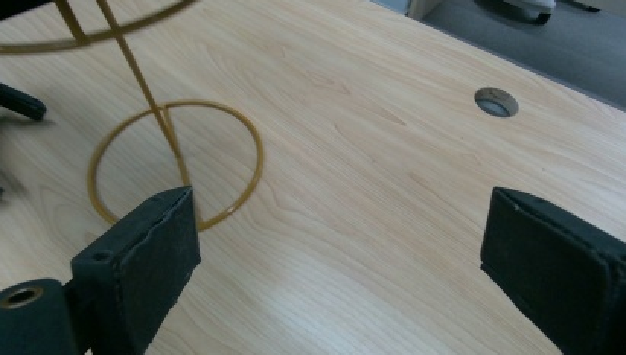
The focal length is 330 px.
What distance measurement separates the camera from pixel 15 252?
25.3 cm

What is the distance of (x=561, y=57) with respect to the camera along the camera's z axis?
1.440 m

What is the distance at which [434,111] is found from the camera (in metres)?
0.366

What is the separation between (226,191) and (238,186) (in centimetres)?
1.1

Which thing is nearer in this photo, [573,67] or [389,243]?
[389,243]

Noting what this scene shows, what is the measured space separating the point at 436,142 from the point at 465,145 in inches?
1.18

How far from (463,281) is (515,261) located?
20.3 centimetres

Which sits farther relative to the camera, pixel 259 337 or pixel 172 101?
pixel 172 101

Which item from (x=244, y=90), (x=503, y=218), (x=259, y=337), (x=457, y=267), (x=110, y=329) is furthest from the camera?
(x=244, y=90)

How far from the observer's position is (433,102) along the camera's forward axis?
37.4 centimetres

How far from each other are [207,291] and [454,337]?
182 millimetres

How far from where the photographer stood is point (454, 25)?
1.552 m

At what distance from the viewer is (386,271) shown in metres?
0.260

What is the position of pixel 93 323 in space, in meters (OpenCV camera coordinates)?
(-0.040, 0.027, 0.060)

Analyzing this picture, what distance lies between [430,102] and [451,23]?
1.441 m

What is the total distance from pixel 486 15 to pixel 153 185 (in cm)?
182.1

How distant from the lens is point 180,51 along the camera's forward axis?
1.324 ft

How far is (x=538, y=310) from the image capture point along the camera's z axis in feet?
0.240

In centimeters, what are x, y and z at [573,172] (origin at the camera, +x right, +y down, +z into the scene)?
(25.7, -0.5, 32.6)

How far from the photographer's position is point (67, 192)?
0.935 ft

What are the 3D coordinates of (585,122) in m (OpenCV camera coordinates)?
(0.304, -0.061, 0.369)

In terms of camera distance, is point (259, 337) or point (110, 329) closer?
point (110, 329)

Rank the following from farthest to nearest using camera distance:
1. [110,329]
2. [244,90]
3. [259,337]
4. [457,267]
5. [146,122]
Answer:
[244,90] → [146,122] → [457,267] → [259,337] → [110,329]
